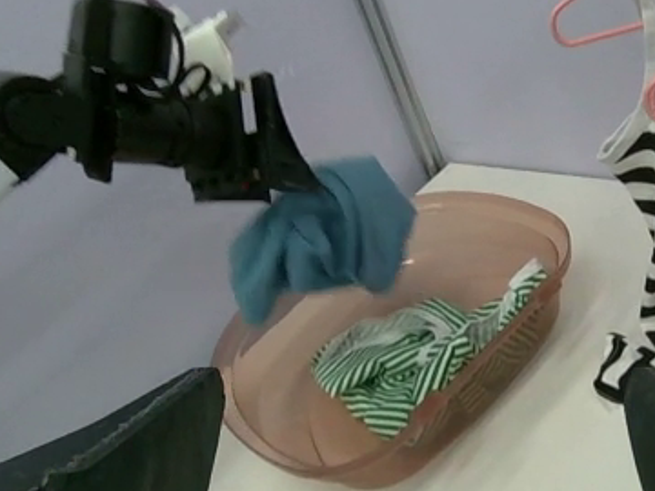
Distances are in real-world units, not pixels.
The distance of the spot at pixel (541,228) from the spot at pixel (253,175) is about 36.4cm.
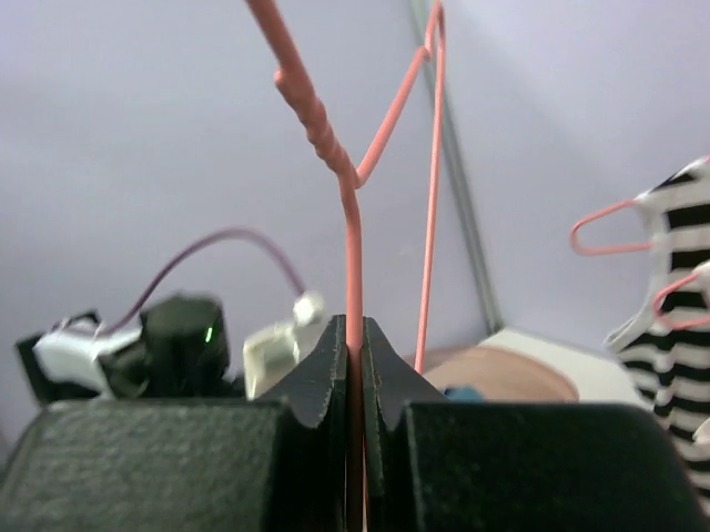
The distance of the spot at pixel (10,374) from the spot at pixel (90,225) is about 27.2cm.
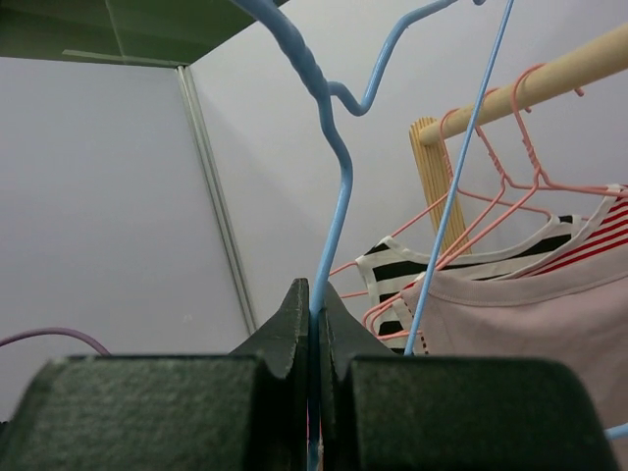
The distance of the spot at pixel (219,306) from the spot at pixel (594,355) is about 89.6cm.
